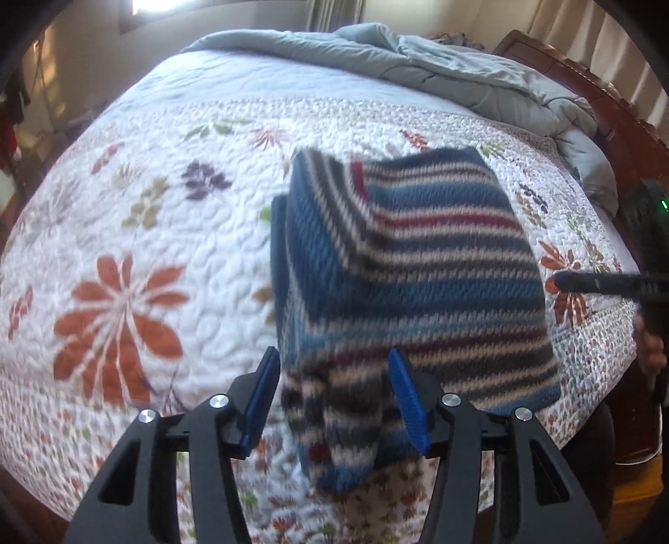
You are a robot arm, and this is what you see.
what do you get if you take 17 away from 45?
28
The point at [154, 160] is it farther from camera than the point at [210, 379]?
Yes.
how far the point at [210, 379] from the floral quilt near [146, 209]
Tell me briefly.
Just about 214 millimeters.
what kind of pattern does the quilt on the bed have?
It has a floral print with scattered flowers and leaves on a white background.
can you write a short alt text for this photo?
A robot gripper reaches toward a folded knit garment lying on a bed.
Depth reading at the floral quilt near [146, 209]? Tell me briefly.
That's 232 millimeters.
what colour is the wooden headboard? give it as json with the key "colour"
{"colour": "reddish brown"}
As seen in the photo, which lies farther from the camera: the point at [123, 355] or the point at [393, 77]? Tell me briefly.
The point at [393, 77], it's more distant.
